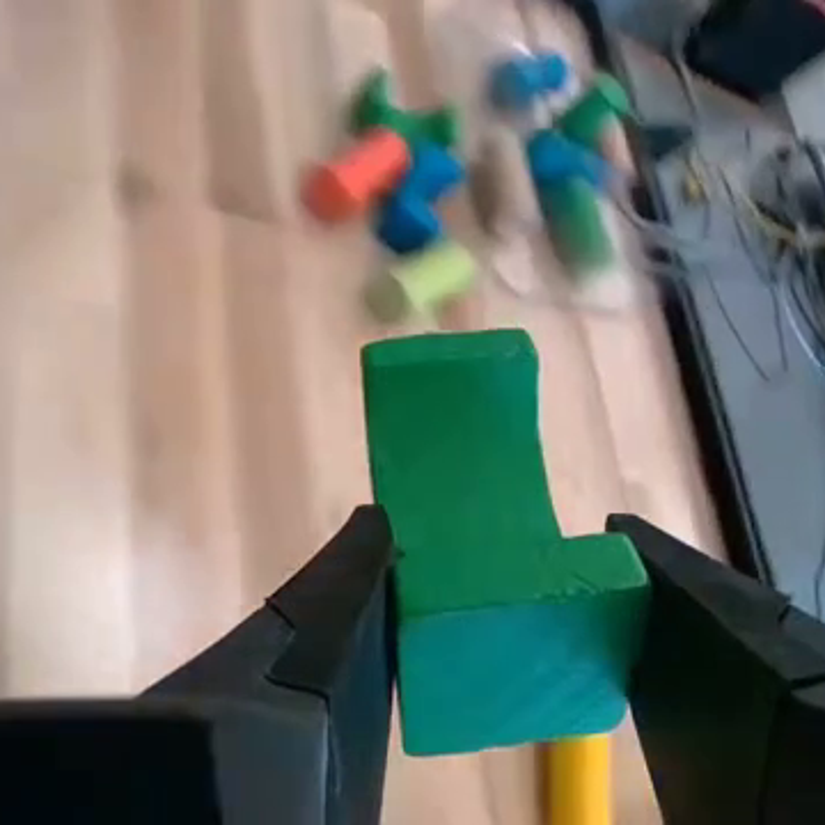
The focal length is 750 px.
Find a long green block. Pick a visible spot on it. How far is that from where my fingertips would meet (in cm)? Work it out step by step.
Where the fingertips would meet: pixel (508, 545), depth ~ 10.9 cm
Long green block: pixel (523, 599), depth ~ 8.5 cm
Ahead = object depth - fingertip depth = 8.5 - 10.9 = -2.4 cm
Right of the fingertips ~ -0.1 cm
Down from the fingertips ~ 0.2 cm
Straight-line distance = sqrt(ahead**2 + right**2 + down**2) = sqrt((-2.4)**2 + (-0.1)**2 + 0.2**2) = 2.4 cm
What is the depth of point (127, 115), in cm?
35.6
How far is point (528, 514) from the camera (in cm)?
9.9
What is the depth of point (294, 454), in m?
0.350
